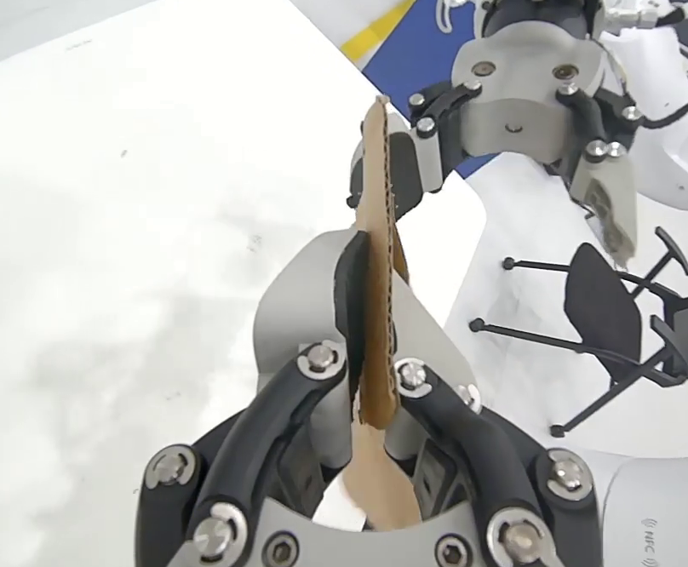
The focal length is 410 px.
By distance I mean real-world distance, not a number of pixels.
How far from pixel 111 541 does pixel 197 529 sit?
1.166 feet

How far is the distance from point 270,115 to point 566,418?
1.835 meters

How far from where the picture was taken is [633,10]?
0.211 m

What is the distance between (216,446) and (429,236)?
1.980 feet

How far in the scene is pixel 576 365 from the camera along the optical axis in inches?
77.09

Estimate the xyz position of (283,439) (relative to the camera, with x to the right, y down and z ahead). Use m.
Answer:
(-0.011, 0.029, 0.077)

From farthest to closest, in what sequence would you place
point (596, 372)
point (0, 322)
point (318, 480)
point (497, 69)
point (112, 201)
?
point (596, 372) > point (112, 201) > point (0, 322) > point (497, 69) > point (318, 480)

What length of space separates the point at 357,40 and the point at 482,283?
52.48 inches

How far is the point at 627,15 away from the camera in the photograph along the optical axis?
8.27 inches

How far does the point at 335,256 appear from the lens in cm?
11.5

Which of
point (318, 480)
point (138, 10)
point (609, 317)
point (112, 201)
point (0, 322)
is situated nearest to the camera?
point (318, 480)

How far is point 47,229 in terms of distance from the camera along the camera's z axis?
0.378 meters

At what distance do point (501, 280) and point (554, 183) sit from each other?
1.134 m

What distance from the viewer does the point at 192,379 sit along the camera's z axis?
0.400 meters

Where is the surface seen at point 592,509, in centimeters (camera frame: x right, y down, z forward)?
(4.1, 3.8, 6.5)

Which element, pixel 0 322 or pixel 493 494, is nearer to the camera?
pixel 493 494

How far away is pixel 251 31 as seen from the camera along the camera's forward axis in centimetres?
60.0

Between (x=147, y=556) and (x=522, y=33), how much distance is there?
9.77 inches

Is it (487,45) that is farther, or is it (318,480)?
(487,45)

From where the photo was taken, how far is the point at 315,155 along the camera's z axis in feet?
1.915

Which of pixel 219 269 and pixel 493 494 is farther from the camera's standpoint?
pixel 219 269

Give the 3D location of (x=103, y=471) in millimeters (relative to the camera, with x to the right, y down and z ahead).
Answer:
(-197, 154, 339)

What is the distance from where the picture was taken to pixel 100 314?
14.88 inches
